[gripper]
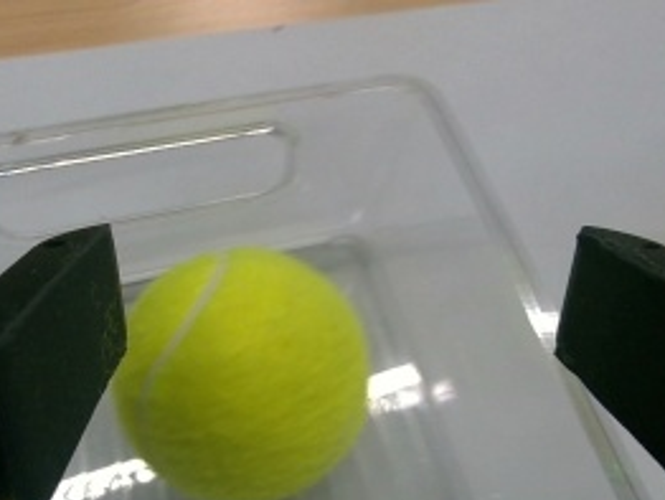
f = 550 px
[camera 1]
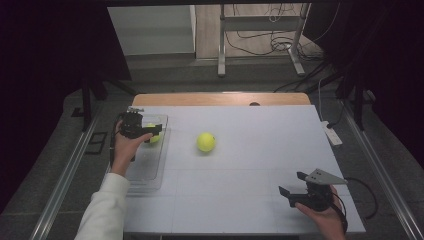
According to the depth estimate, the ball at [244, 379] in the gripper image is 0.12 m from the camera.
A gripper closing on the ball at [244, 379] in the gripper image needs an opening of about 0.06 m.
